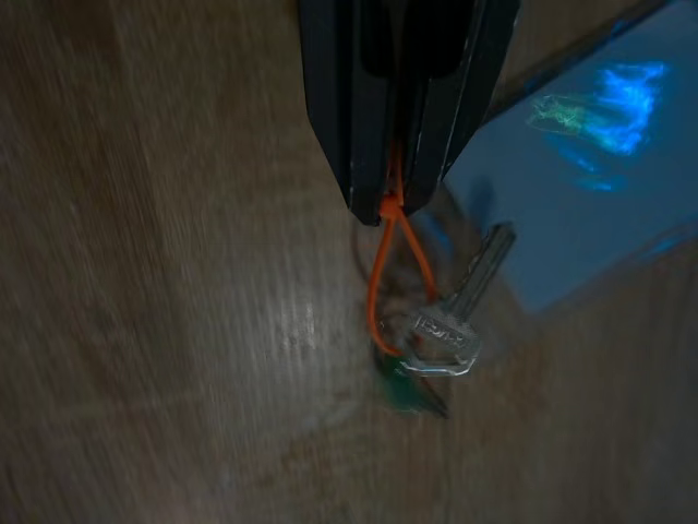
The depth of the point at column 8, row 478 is 5.4in.
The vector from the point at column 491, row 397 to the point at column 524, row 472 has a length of 1.9in.
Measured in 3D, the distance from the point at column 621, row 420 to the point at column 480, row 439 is 2.5in.
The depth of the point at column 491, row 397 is 6.4in.
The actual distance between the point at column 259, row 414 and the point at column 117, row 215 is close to 3.1in.
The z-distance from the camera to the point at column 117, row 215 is 4.5in.
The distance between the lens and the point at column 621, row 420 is 7.1in.
